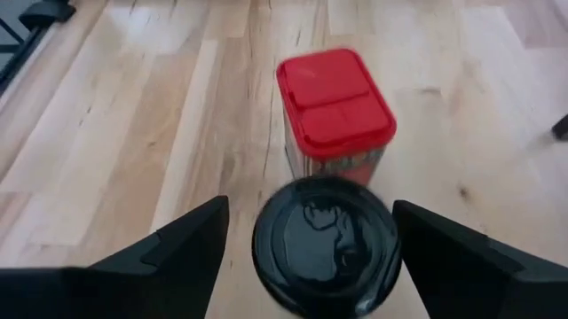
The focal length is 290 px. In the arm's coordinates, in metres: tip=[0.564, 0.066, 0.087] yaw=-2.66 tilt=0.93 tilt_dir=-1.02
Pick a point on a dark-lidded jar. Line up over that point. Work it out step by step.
Dark-lidded jar: at (324, 244)
Going straight down, the gripper lands at: (312, 210)
Offset right in the picture: about 0.003 m
Offset up in the picture: about -0.018 m
Picture right, in the arm's axes = (cos(yaw), sin(yaw)) = (cos(-2.66), sin(-2.66)) = (-0.886, -0.463)
Picture up, in the arm's axes = (-sin(yaw), cos(yaw)) = (0.463, -0.886)
Move = offset right * picture right + offset up * picture up = 0.003 * (-0.886, -0.463) + (-0.018) * (0.463, -0.886) = (-0.011, 0.015) m
New position = tip + move = (0.564, 0.066) + (-0.011, 0.015) = (0.553, 0.081) m
Length of the move = sqrt((-0.011)^2 + 0.015^2) = 0.019 m
Lined up to begin with (within 0.02 m)? 0.019 < 0.02, so yes
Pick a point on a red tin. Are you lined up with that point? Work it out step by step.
Red tin: at (335, 112)
Going straight down, the gripper lands at: (312, 210)
Offset right in the picture: about 0.014 m
Offset up in the picture: about 0.050 m
Picture right, in the arm's axes = (cos(yaw), sin(yaw)) = (cos(-2.66), sin(-2.66)) = (-0.886, -0.463)
Picture up, in the arm's axes = (-sin(yaw), cos(yaw)) = (0.463, -0.886)
Move = offset right * picture right + offset up * picture up = 0.014 * (-0.886, -0.463) + 0.050 * (0.463, -0.886) = (0.011, -0.051) m
New position = tip + move = (0.564, 0.066) + (0.011, -0.051) = (0.575, 0.015) m
Length of the move = sqrt(0.011^2 + (-0.051)^2) = 0.052 m
Lined up (within 0.02 m)? 0.052 >= 0.02, so no
